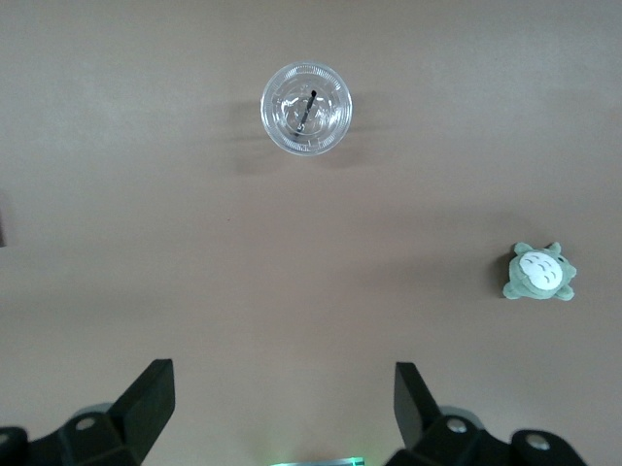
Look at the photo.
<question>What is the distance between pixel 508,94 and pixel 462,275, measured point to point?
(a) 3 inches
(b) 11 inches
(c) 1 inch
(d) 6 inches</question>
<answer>(b)</answer>
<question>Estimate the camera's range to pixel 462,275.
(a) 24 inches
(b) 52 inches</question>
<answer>(a)</answer>
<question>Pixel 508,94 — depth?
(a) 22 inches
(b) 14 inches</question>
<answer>(a)</answer>
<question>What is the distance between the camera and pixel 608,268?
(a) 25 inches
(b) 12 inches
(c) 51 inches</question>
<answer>(a)</answer>
